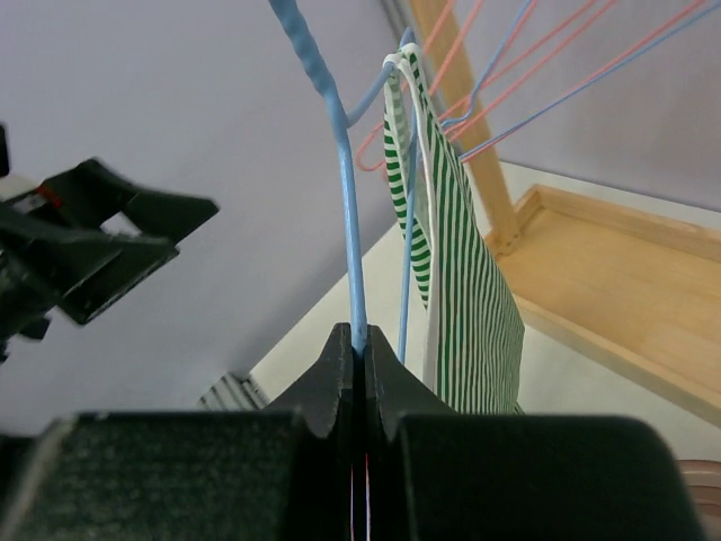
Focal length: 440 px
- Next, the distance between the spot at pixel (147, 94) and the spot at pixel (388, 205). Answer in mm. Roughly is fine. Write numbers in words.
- Five hundred forty-two millimetres.
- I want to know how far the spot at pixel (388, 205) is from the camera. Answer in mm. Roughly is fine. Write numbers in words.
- One thousand twenty-eight millimetres.
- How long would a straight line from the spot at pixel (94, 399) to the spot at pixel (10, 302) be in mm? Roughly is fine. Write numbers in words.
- Five hundred sixty-three millimetres.
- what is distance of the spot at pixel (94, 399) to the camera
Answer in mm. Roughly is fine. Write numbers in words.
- Eight hundred one millimetres.
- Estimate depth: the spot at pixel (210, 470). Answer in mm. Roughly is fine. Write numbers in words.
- Thirty-two millimetres.
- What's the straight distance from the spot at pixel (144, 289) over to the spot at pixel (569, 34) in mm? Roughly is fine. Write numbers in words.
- Seven hundred ninety-five millimetres.
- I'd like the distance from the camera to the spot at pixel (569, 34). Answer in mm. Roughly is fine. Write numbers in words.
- Six hundred thirty-one millimetres.
